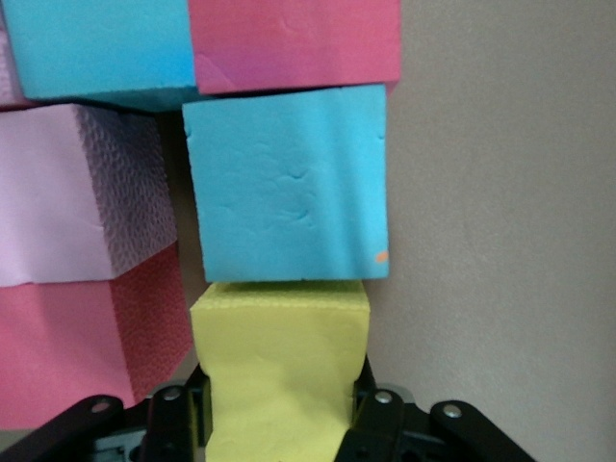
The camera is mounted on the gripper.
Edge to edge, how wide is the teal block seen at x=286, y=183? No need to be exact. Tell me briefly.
About 6 centimetres across.
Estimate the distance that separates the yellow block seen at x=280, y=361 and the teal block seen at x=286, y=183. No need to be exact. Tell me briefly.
About 6 centimetres apart.
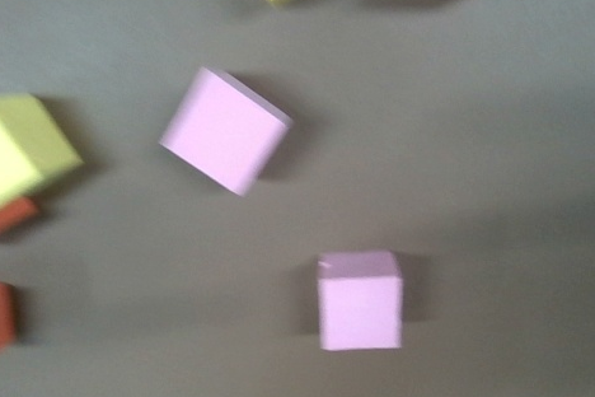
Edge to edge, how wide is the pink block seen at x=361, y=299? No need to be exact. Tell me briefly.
About 6 centimetres across.
